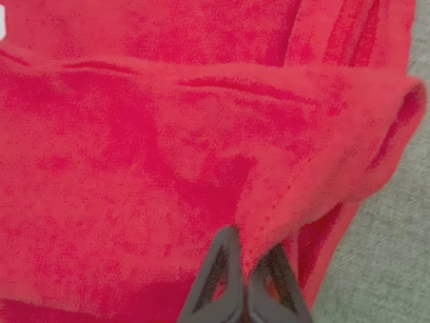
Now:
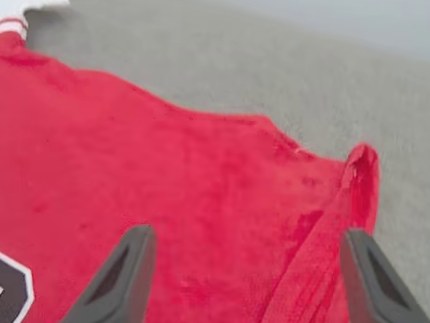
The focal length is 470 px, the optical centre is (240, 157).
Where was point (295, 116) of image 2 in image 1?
out of view
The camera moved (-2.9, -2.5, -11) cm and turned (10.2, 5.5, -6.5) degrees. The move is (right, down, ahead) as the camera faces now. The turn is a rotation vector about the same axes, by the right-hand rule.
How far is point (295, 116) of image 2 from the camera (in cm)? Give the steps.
In image 1: out of view, so can't triangulate
Depth by eye ≈ 31.0 cm
